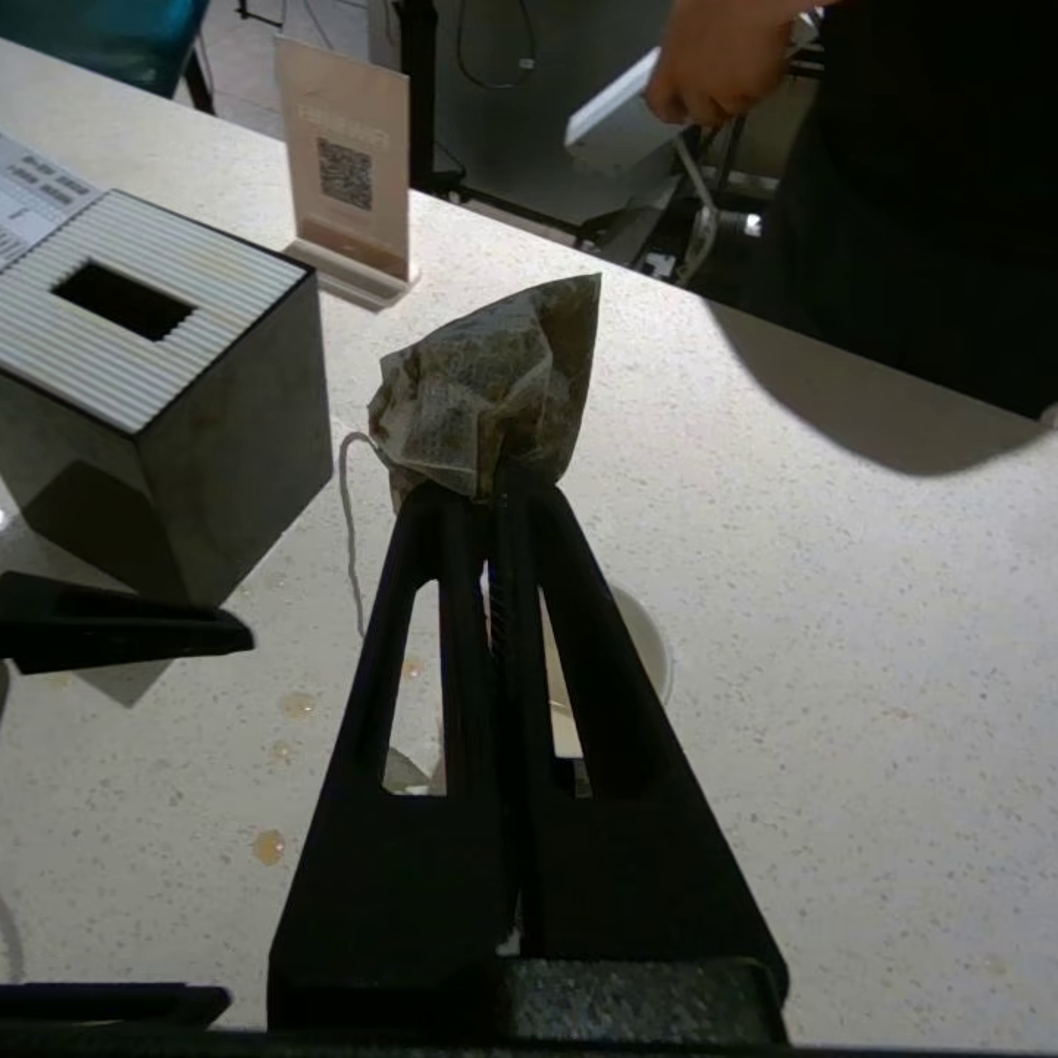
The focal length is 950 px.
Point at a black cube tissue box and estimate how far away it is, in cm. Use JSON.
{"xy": [130, 354], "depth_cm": 42.0}
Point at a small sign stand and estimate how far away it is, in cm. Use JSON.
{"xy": [346, 97], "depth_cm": 57.0}
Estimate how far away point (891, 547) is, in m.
0.53
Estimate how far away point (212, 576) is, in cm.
49.8
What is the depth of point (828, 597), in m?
0.51
